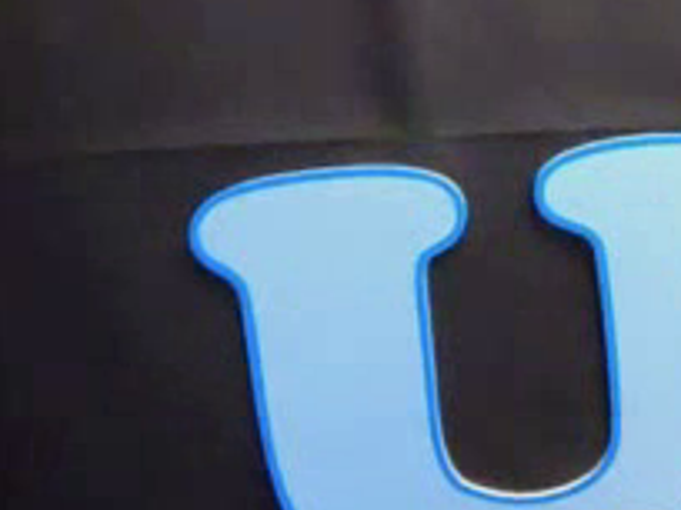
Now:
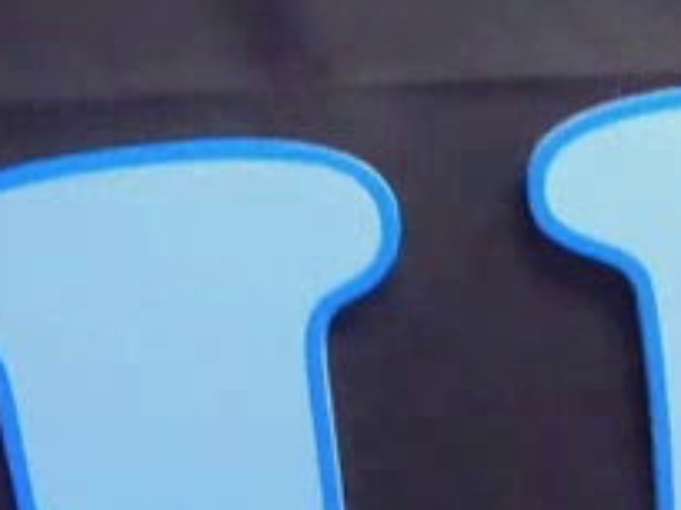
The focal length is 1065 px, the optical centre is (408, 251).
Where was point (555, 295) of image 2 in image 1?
[551, 250]
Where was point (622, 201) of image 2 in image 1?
[587, 201]
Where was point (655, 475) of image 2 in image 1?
[608, 352]
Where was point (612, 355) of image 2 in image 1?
[582, 284]
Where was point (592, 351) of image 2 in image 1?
[571, 282]
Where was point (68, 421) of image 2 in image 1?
[282, 320]
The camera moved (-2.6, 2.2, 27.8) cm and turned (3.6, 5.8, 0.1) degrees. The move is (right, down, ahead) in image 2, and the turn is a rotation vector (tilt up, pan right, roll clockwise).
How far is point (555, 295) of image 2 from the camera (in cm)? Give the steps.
Same point in image 1: (551, 250)
Lens distortion: small
Corrected for the turn = (551, 250) rotated by (-3.6, -5.8, -0.1) degrees = (443, 317)
Disparity in x = 443 − 555 = -112 px
Pixels from centre = 443 − 408 = 35 px
Depth = (focal length × move right − pixels from centre × move ahead) ÷ disparity = (1065 × (-2.6) − 35 × 27.8) ÷ (-112) = (-2769 − 973) ÷ (-112) = -3742 ÷ (-112) = 33.4 cm
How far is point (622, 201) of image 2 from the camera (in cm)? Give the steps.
Same point in image 1: (587, 201)
Lens distortion: too large to triangulate
Depth ≈ 32.7 cm
